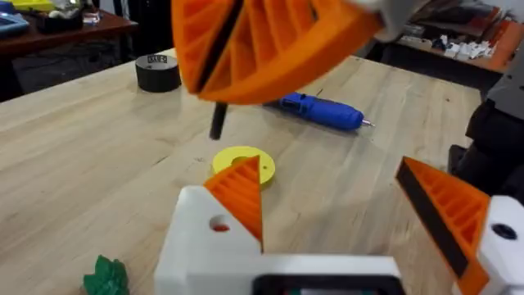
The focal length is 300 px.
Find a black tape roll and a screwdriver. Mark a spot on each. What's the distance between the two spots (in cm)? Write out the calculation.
Black tape roll: pixel (157, 66), depth: about 59.2 cm
Screwdriver: pixel (332, 114), depth: about 54.2 cm
Gap across the image: about 34.9 cm
Depth gap = 59.2 - 54.2 = 5.0 cm
Distance = sqrt(gap across the image^2 + depth gap^2) = sqrt(34.9^2 + 5.0^2) = 35.3 cm
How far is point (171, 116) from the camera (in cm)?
53.4
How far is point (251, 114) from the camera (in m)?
0.575
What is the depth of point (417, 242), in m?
0.366
